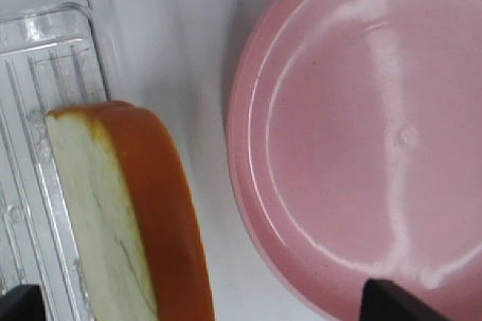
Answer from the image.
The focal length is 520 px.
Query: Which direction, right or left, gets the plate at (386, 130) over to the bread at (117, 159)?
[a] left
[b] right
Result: a
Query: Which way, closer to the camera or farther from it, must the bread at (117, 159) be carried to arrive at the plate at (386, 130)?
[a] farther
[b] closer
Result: a
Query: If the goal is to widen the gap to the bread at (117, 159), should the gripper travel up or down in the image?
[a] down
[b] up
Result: a
